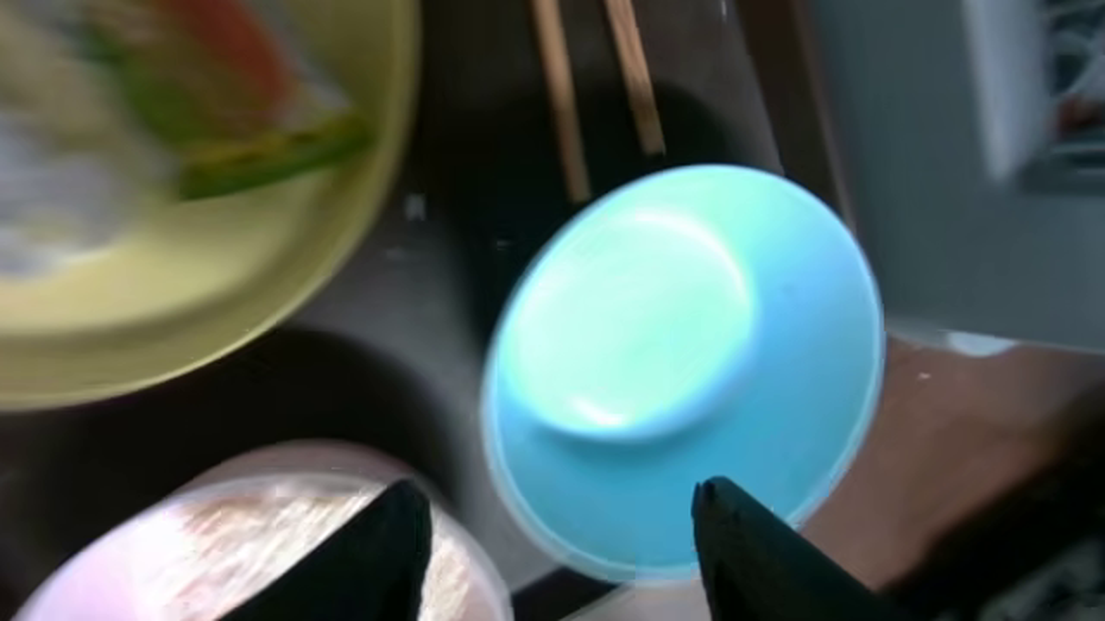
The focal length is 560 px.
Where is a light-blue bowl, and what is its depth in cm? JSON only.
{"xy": [684, 368], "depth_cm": 19.9}
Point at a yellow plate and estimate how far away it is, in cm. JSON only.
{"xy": [213, 266], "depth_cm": 15.4}
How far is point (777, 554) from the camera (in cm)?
6.6
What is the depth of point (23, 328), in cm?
14.5
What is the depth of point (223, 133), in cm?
14.2
